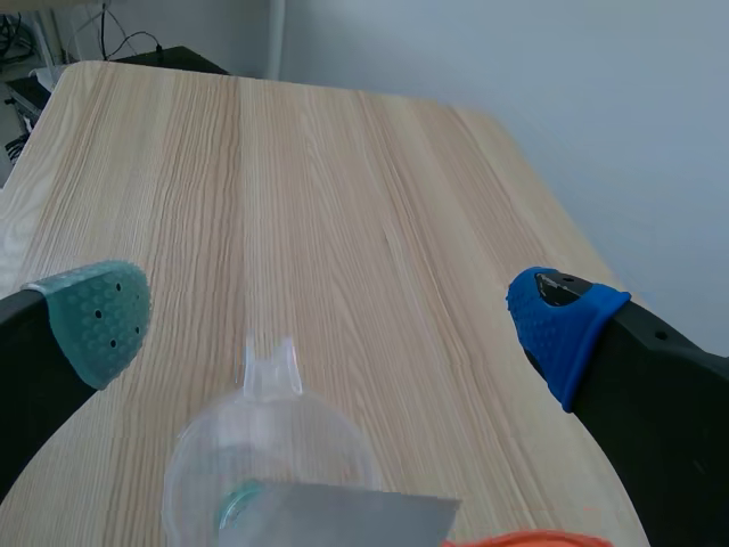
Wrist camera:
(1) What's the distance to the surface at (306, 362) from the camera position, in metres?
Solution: 0.34 metres.
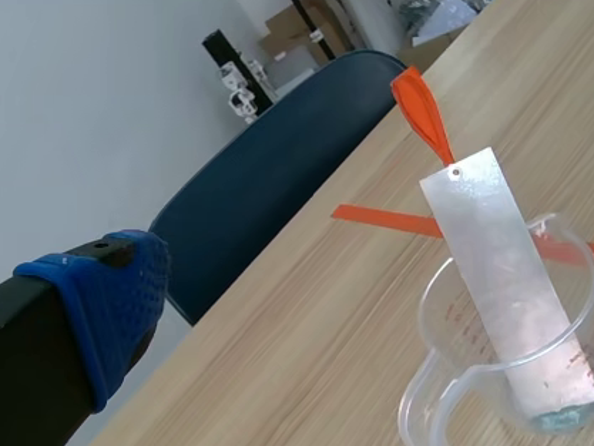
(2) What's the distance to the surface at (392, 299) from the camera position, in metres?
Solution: 0.45 metres.
